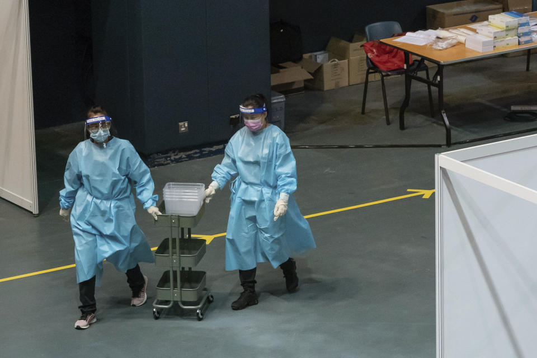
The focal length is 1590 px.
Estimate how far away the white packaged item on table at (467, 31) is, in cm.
1931.2
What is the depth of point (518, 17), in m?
18.656
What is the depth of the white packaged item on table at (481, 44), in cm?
1826.6
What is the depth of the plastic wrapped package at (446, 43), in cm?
1884.4
